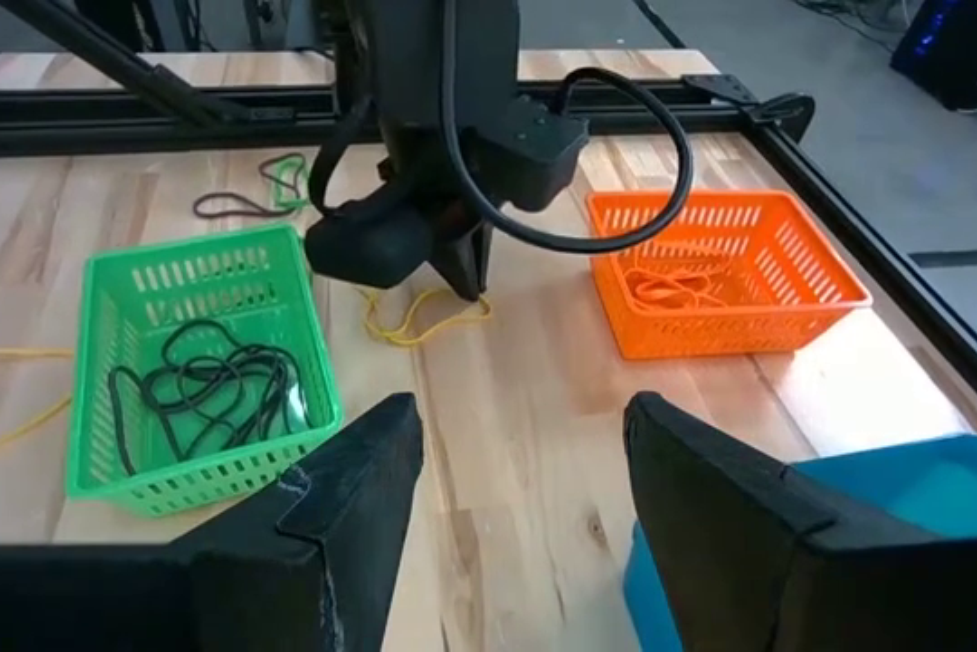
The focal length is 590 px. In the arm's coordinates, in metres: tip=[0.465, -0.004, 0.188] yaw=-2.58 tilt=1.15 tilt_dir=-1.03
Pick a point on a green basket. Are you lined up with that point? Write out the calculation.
Green basket: at (199, 388)
Where the gripper would land if it went straight down: below the picture
Offset right in the picture ≈ -0.158 m
Offset up in the picture ≈ 0.145 m
Picture right, in the arm's axes = (cos(yaw), sin(yaw)) = (cos(-2.58), sin(-2.58)) = (-0.846, -0.533)
Picture up, in the arm's axes = (-sin(yaw), cos(yaw)) = (0.533, -0.846)
Move = offset right × picture right + offset up × picture up = -0.158 × (-0.846, -0.533) + 0.145 × (0.533, -0.846) = (0.211, -0.038) m
Goal = tip + move = (0.465, -0.004) + (0.211, -0.038) = (0.676, -0.042) m
Length of the move = √(0.211² + (-0.038)²) = 0.214 m
Lined up (within 0.02 m)? 0.214 ≥ 0.02, so no
